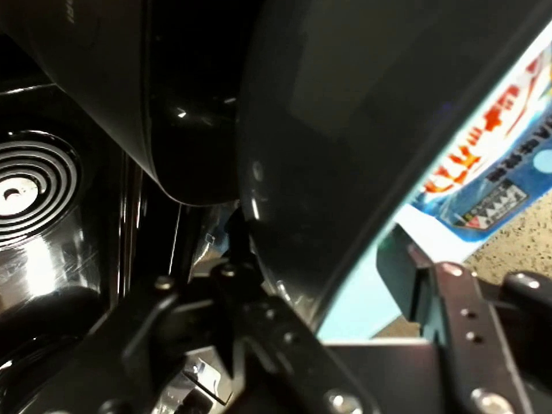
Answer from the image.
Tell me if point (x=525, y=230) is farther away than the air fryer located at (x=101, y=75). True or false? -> True.
